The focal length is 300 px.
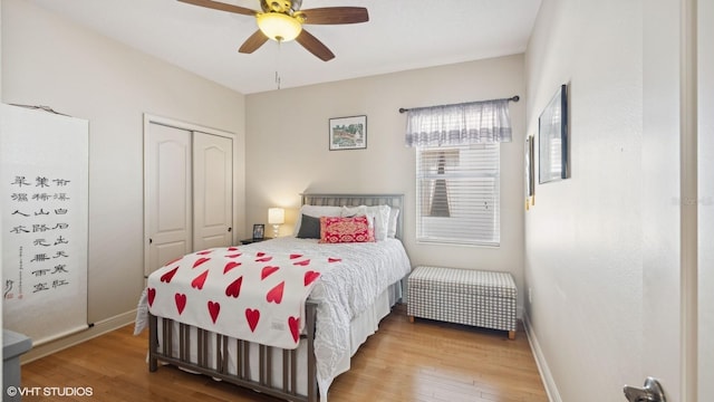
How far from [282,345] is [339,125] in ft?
9.39

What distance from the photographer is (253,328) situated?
184 cm

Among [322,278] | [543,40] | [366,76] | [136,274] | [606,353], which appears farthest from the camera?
[366,76]

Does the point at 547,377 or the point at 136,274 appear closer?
the point at 547,377

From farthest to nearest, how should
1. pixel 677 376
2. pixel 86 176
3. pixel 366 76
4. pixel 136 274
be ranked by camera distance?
pixel 366 76, pixel 136 274, pixel 86 176, pixel 677 376

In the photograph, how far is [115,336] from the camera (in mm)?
2828

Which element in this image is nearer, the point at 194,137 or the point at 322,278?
the point at 322,278

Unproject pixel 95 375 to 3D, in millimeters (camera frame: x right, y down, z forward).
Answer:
(-1893, 1263, 2189)

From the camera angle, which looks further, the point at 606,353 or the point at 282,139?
the point at 282,139

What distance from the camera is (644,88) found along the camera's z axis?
2.02 ft

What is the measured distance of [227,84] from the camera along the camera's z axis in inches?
164

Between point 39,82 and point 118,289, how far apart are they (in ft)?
6.42

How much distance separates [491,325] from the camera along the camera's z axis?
280 cm

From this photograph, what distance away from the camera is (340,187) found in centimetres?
398

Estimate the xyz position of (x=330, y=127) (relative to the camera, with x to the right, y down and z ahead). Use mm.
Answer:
(-349, -972, 4027)

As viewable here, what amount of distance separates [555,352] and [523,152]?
2.01 m

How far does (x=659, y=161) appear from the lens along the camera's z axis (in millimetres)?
548

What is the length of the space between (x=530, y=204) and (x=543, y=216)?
1.79 feet

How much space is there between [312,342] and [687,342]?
1623mm

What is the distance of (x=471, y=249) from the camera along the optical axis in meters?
3.38

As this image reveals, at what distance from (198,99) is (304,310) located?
10.9 feet

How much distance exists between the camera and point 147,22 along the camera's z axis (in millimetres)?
2709

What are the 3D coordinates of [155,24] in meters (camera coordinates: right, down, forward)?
(-1.81, -1.59, 2.73)
